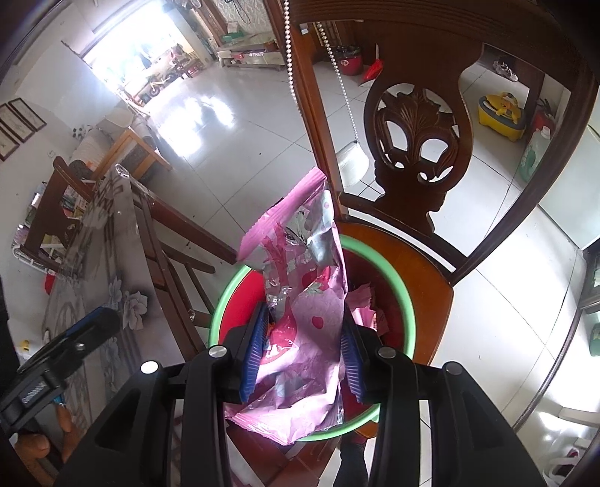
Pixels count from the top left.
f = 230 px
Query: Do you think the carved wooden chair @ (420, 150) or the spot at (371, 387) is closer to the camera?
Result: That would be the spot at (371, 387).
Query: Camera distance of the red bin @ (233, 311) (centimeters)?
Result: It's 30.1 cm away.
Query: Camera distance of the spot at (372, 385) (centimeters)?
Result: Somewhere near 6.4 cm.
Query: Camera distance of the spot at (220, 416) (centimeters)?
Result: Its depth is about 5.2 cm.
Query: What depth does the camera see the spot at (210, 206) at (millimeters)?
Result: Estimated at 1375 mm.
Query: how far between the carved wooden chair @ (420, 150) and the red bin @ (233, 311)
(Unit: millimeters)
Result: 351 mm
